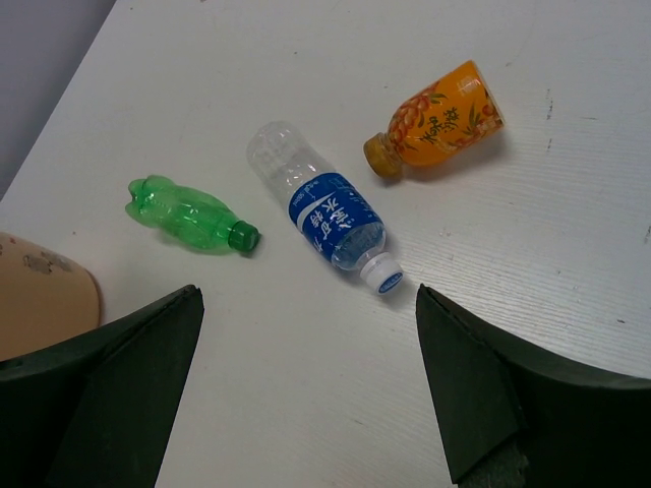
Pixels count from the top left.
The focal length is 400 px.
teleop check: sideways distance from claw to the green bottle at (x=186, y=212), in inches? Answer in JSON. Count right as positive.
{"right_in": -5.7}

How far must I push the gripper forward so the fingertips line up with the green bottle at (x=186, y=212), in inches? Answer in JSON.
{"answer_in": 8.6}

